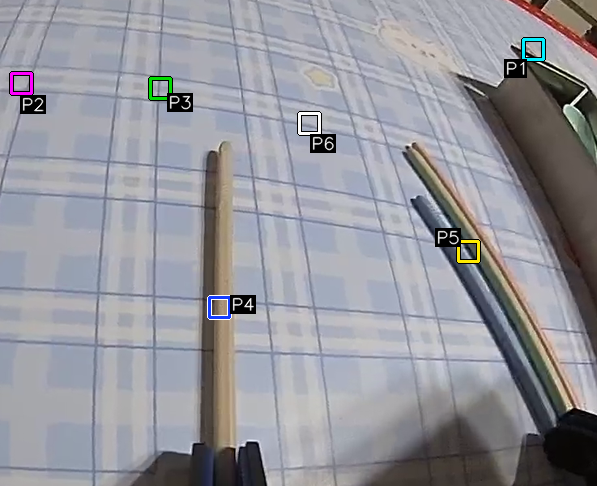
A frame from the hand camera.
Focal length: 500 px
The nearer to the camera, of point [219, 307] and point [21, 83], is point [219, 307].
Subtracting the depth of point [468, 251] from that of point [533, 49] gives 8.9 inches.
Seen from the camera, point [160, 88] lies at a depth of 7.5 inches.
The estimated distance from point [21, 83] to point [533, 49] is 17.9 inches.
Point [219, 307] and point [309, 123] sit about 4.0 inches from each other.
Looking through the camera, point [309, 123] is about 8.3 inches away.
